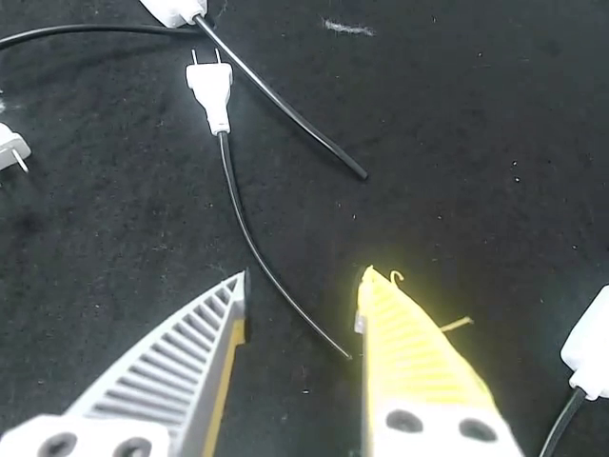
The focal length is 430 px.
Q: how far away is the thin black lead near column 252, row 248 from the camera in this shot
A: Roughly 20 centimetres.
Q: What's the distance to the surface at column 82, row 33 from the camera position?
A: Roughly 23 centimetres.
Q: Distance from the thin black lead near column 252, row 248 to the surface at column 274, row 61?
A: Roughly 11 centimetres.
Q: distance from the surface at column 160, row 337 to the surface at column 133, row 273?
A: Roughly 10 centimetres.
